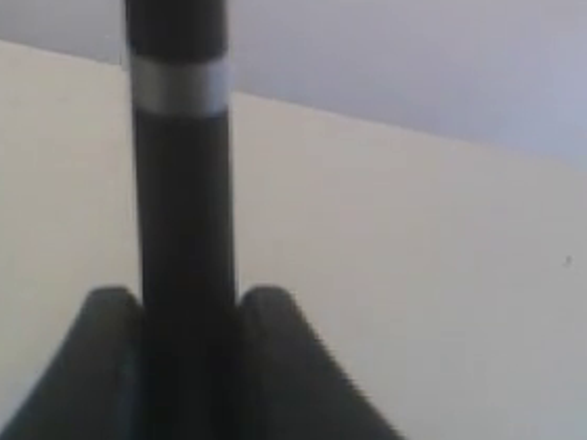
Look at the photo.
How far into the scene is point (481,181), counting from the camera in cm?
Answer: 54.0
Tell me the distance from the viewpoint to point (353,99). Answer in cm.
Answer: 62.9
what depth is point (74,1) at
Answer in cm.
Answer: 59.4
Give me the range from the camera to point (506,342). Answer in cm.
Answer: 46.6
Not the pixel distance, the real one: how far is point (74,1) from point (481,181) in cm?
Answer: 25.4
quick check: point (187,116) or point (24,254) closer to cam?
Answer: point (187,116)
Please give distance of point (24,254) from point (506,342). Answer in cm.
Answer: 20.9
